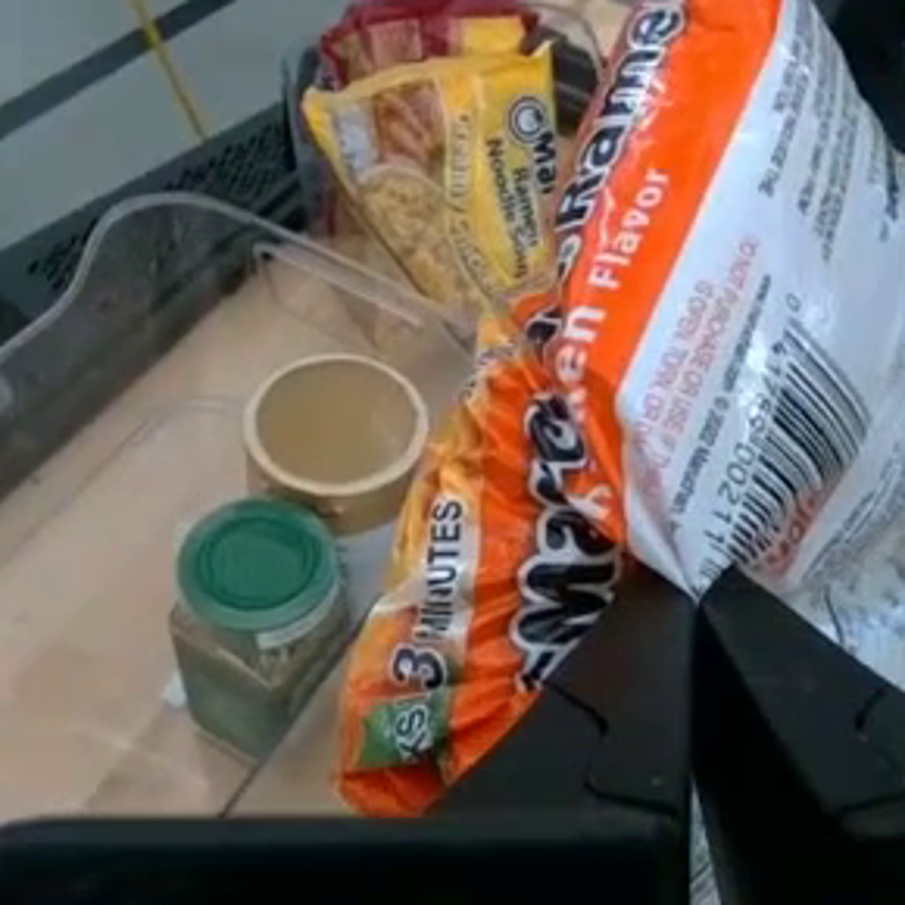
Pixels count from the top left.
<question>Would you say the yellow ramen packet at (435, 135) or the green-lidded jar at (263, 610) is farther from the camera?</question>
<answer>yellow ramen packet</answer>
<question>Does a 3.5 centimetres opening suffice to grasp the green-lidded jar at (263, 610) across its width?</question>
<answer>No</answer>
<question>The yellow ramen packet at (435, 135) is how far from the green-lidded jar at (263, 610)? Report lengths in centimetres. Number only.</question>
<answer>25.0</answer>
